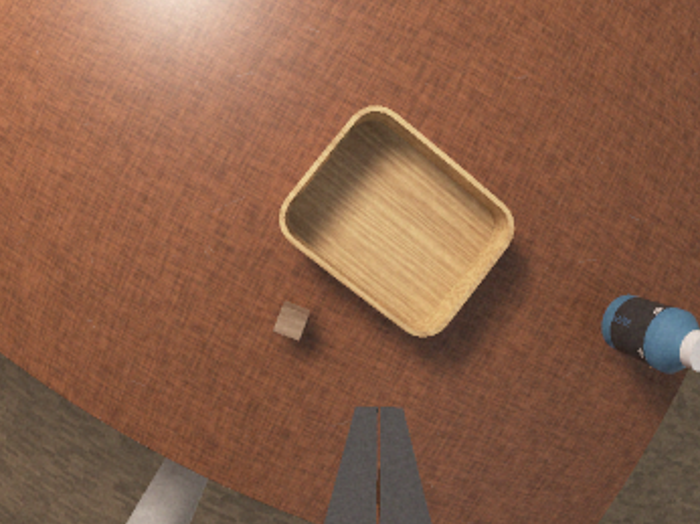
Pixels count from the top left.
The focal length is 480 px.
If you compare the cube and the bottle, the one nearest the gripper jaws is the cube.
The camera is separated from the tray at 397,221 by 377 millimetres.
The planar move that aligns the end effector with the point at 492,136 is 91 millimetres right and 24 millimetres up.
